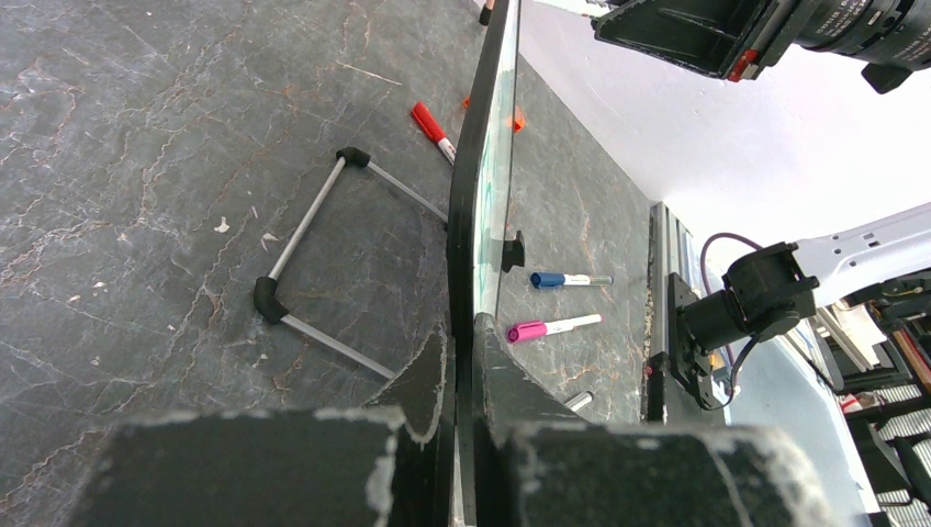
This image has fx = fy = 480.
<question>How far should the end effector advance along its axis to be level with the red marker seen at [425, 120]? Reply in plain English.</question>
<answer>Looking down the gripper's axis, the fingertips are behind the red marker seen at [425, 120] by 0.296 meters.</answer>
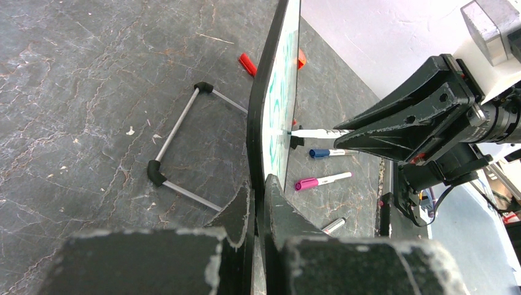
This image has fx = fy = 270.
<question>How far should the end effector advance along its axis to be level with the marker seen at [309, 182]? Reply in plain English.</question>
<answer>Looking down the gripper's axis, the fingertips are behind the marker seen at [309, 182] by 0.118 meters.</answer>
